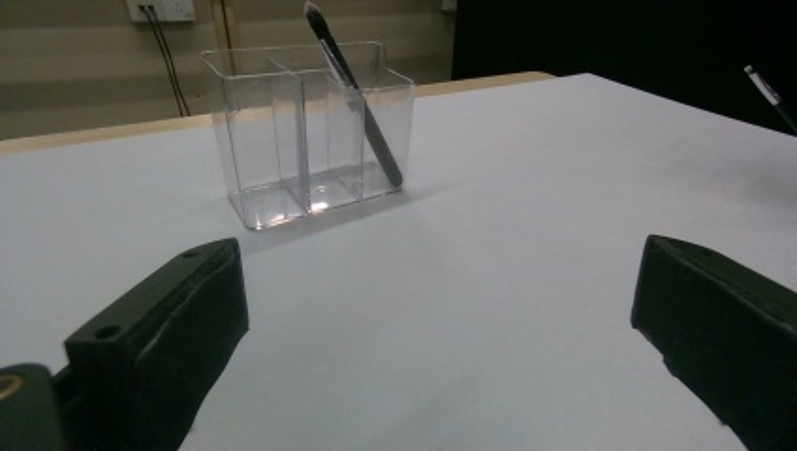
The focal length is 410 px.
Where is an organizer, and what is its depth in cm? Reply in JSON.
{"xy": [311, 132], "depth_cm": 25.4}
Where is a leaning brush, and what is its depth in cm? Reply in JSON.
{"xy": [378, 139], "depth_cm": 28.7}
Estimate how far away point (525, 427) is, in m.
0.174
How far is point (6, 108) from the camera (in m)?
1.072
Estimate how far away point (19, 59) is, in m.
1.042
